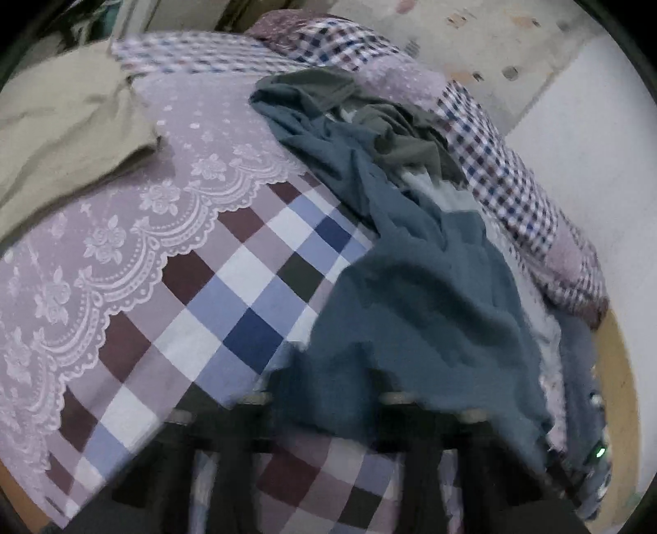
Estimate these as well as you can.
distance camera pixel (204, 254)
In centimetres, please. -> Approximately 12.0 cm.
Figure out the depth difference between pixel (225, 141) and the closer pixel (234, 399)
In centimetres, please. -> Approximately 6.6 cm.
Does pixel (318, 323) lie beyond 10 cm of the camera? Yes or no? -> Yes.
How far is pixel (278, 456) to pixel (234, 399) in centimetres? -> Approximately 3.4 cm.
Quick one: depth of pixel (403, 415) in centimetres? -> Approximately 7.2 cm.
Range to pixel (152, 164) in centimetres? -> Approximately 11.8 cm.
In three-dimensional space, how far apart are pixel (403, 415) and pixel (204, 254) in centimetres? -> Approximately 11.6 cm.
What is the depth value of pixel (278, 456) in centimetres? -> Approximately 9.5 cm.
